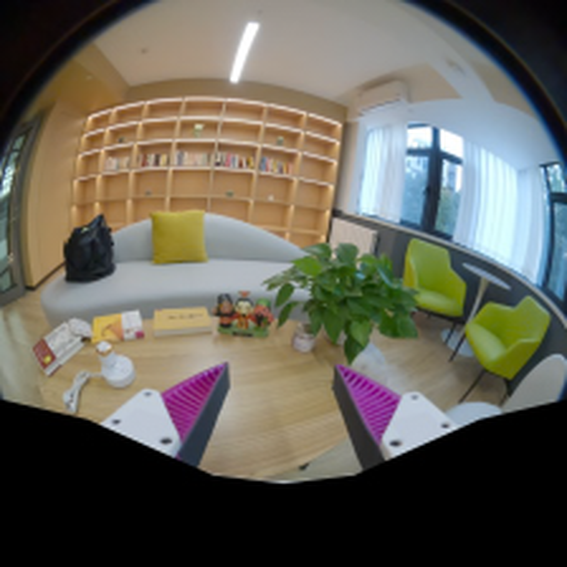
<question>Pick the farther one: the spot at (135, 408) or the spot at (274, 203). Reply in plain English.</question>
<answer>It would be the spot at (274, 203).</answer>
<question>How much distance lies between the spot at (317, 226) and the grey sofa @ (191, 272), point to point? Reply in plain English.</question>
<answer>Somewhere around 2.54m.</answer>
